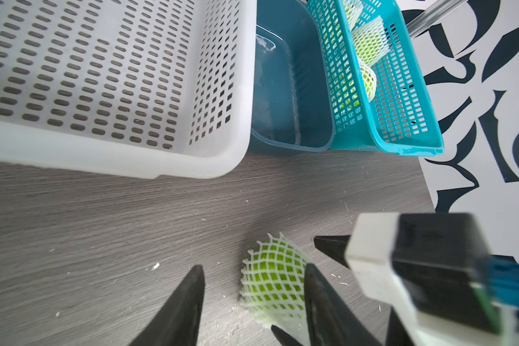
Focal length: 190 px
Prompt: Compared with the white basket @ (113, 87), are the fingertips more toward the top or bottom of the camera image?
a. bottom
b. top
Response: a

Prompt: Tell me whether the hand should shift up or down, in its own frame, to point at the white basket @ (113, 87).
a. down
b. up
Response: b

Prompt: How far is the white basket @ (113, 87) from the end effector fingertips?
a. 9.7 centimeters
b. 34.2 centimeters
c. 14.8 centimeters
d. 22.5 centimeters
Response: d

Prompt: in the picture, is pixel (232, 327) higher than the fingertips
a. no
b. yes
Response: a

